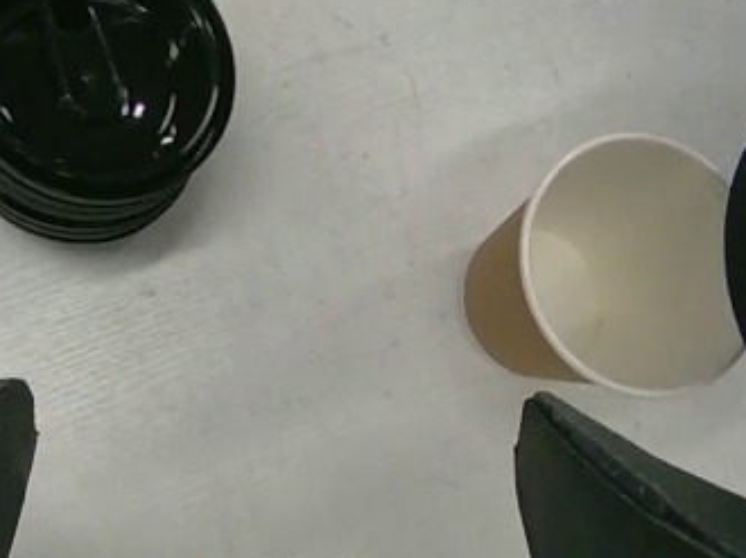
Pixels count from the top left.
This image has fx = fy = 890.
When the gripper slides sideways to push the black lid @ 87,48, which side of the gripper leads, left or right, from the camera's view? left
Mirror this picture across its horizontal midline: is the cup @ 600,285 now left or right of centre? right
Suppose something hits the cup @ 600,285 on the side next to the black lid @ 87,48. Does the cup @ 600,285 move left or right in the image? right
